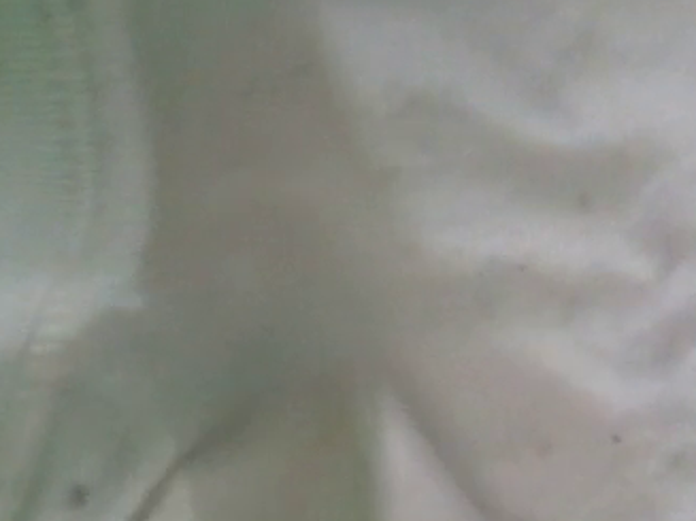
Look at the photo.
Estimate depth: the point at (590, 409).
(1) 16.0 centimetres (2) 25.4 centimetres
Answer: (1)
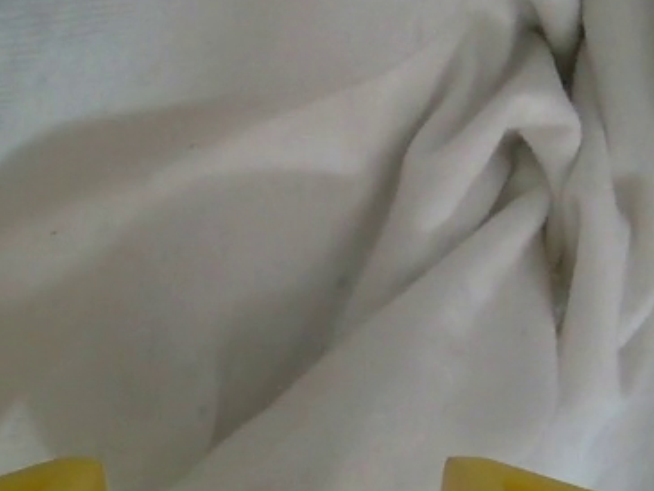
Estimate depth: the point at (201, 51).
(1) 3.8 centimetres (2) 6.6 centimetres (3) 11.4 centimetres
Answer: (3)
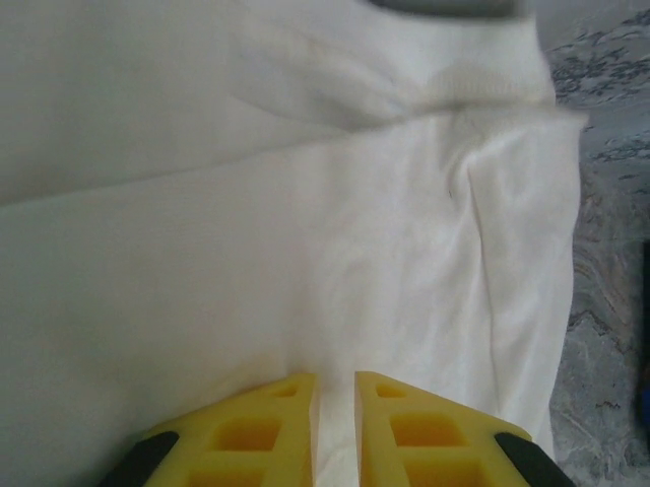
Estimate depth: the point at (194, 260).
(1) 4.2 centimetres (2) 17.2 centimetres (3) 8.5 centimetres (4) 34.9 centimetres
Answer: (3)
